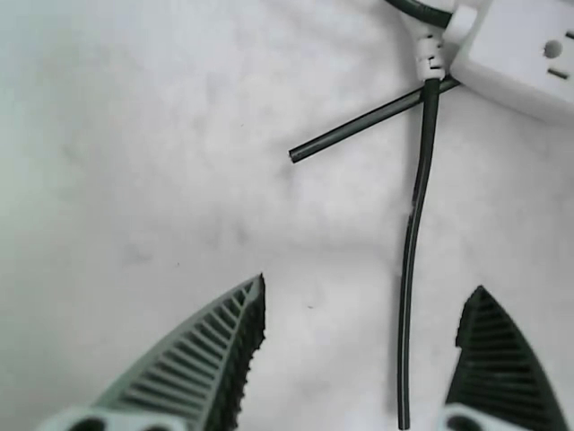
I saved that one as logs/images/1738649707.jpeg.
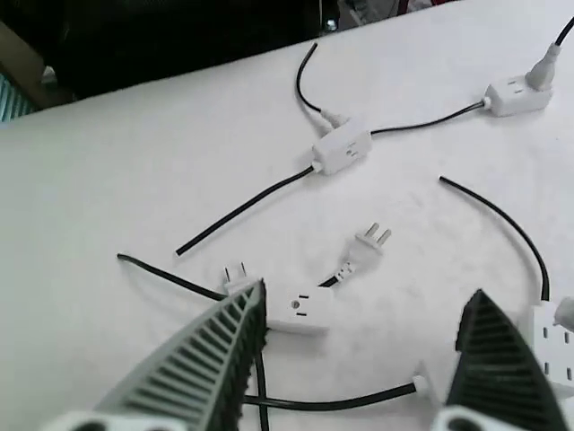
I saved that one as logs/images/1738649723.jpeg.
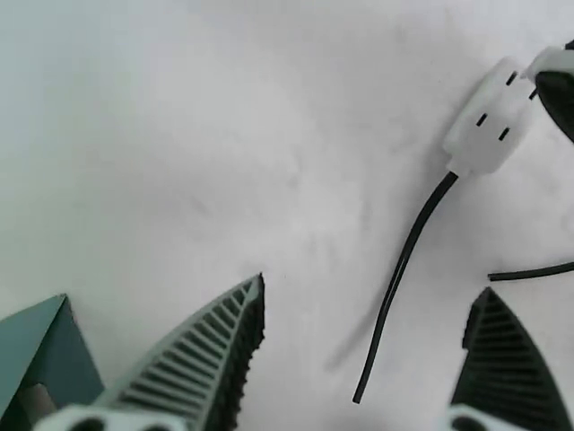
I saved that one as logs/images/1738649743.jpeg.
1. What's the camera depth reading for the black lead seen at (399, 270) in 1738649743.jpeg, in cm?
Close to 20.5cm.
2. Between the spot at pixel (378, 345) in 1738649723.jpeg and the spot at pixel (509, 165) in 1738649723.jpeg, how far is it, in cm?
It's about 16.7cm.
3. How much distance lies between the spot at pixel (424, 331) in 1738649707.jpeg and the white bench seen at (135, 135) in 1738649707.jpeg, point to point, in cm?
Roughly 12.5cm in a straight line.
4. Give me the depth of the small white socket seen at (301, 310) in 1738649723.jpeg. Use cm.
Looks like 25.2cm.
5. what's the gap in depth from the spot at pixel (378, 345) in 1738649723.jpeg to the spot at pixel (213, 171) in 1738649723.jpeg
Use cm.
Roughly 7.3cm.
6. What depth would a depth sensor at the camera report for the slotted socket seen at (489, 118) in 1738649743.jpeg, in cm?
Estimated at 19.1cm.
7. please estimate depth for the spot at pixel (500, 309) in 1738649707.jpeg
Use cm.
10.6cm, roughly.
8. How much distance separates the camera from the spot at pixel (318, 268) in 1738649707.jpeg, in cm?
About 14.6cm from the camera.
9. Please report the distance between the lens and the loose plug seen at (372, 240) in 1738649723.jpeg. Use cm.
Roughly 28.3cm.
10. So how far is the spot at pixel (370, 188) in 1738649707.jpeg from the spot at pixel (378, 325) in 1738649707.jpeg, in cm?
Estimated: 4.9cm.
